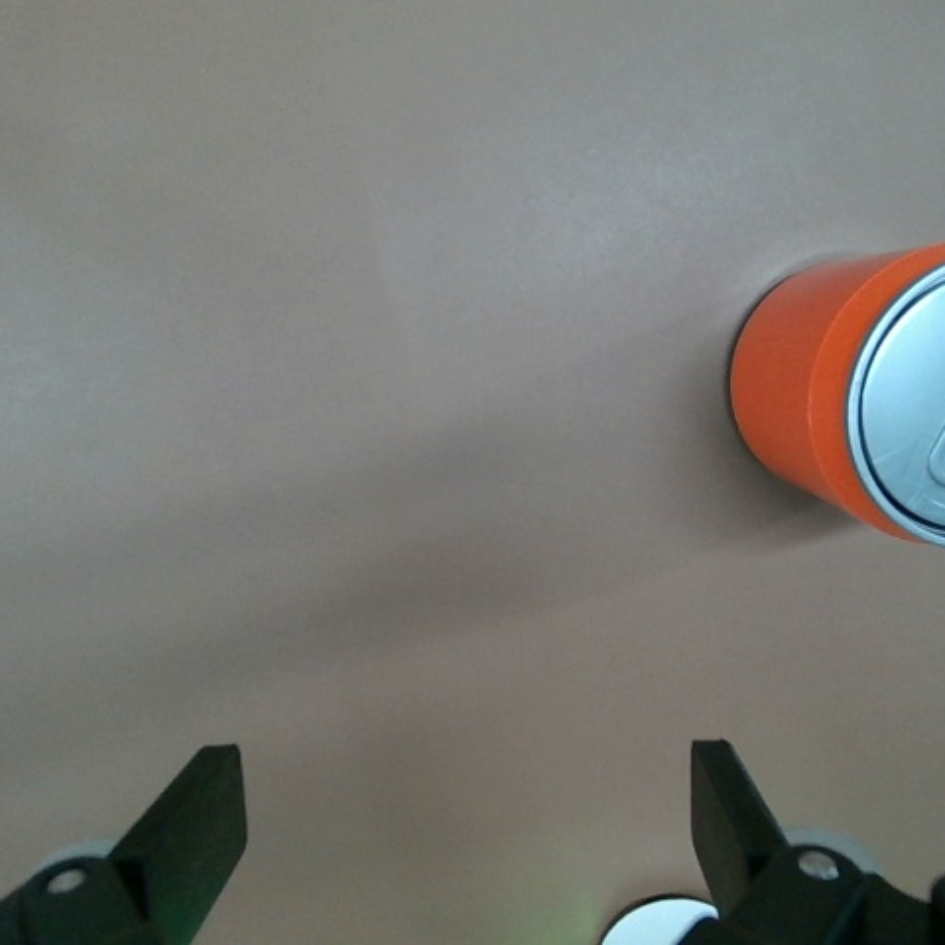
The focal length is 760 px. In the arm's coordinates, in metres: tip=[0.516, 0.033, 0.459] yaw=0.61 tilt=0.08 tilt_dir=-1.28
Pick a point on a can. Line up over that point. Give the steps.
Can: pixel (944, 388)
Spot straight below the gripper: (513, 441)
Gap right in the image ≈ 0.238 m
Gap up in the image ≈ 0.054 m
Image right, in the arm's axes = (cos(yaw), sin(yaw)) = (cos(0.61), sin(0.61)) = (0.820, 0.573)
Image up, in the arm's axes = (-sin(yaw), cos(yaw)) = (-0.573, 0.820)
Move = gap right × image right + gap up × image up = 0.238 × (0.820, 0.573) + 0.054 × (-0.573, 0.820) = (0.164, 0.181) m
Goal = tip + move = (0.516, 0.033) + (0.164, 0.181) = (0.680, 0.214) m
Length of the move = √(0.164² + 0.181²) = 0.244 m
Lined up to begin with (within 0.02 m)? 0.244 ≥ 0.02, so no
